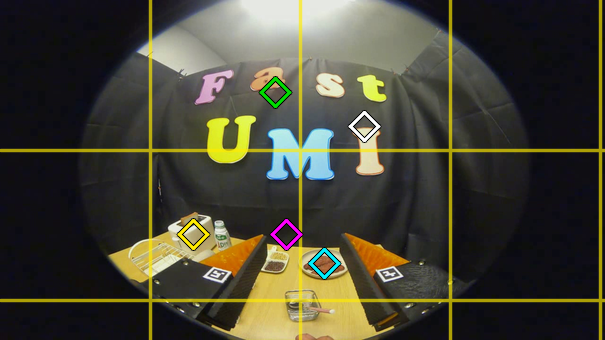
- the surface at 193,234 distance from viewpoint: 16.5 inches
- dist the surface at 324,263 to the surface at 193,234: 20.4 inches
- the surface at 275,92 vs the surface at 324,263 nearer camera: The surface at 324,263
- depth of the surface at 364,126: 31.3 inches
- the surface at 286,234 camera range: 31.6 inches
